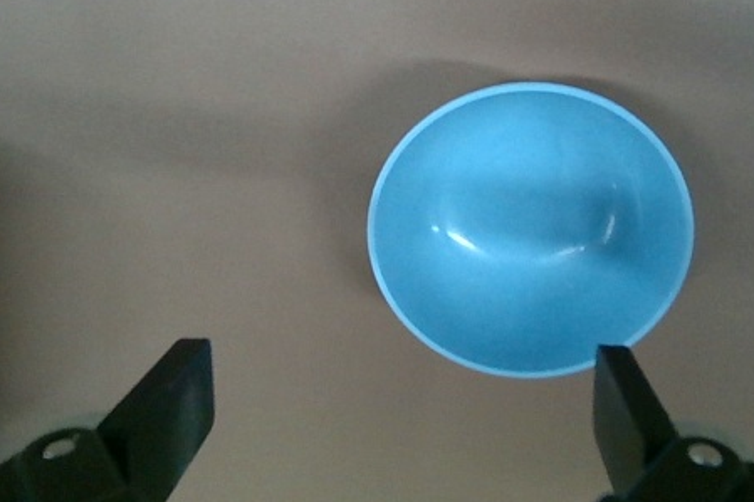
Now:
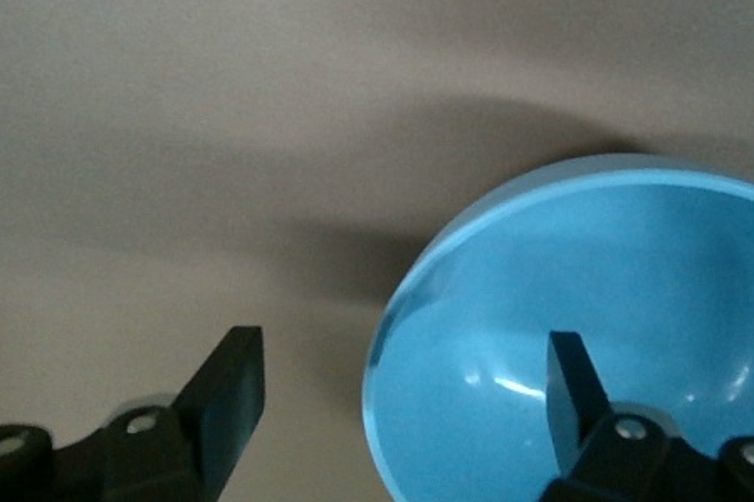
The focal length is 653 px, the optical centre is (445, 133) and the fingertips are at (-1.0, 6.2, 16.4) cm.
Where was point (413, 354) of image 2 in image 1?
[397, 210]
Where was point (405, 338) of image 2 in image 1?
[391, 199]
